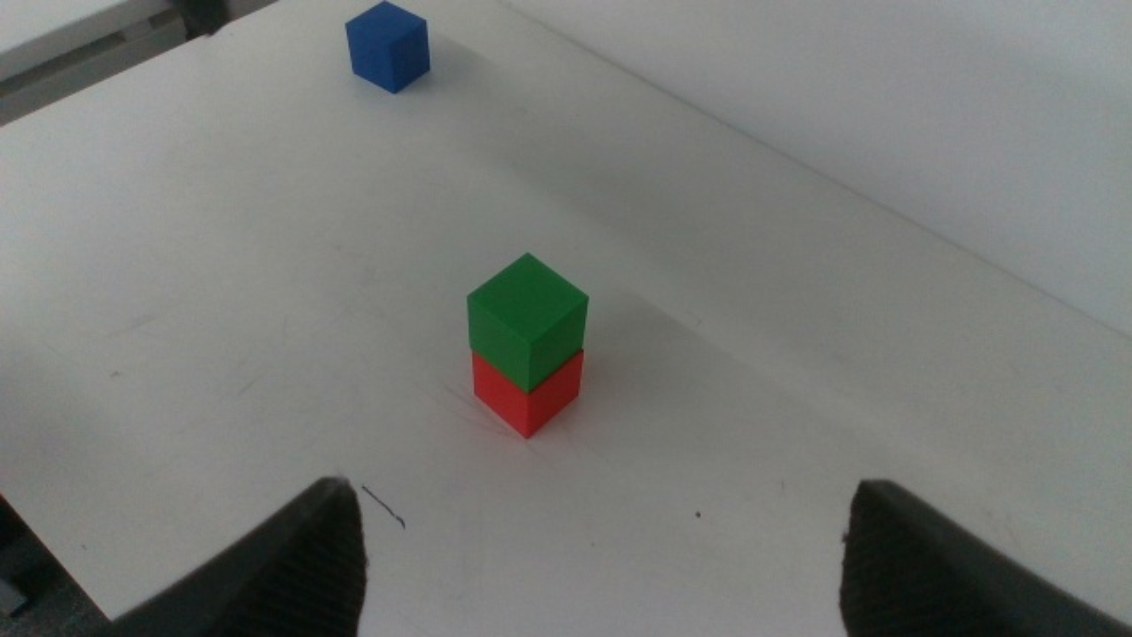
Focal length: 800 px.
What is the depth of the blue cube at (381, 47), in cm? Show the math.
Real size: about 7.0 cm
Edges: (349, 52), (427, 41)
Apparent size = sqrt((427 - 349)^2 + (52 - 41)^2) = 79 px
Distance = focal length * real size / apparent size = 800 * 7.0 / 79 = 70.9 cm
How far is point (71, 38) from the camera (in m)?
0.753
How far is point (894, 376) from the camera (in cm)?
57.5
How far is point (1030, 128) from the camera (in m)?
0.586
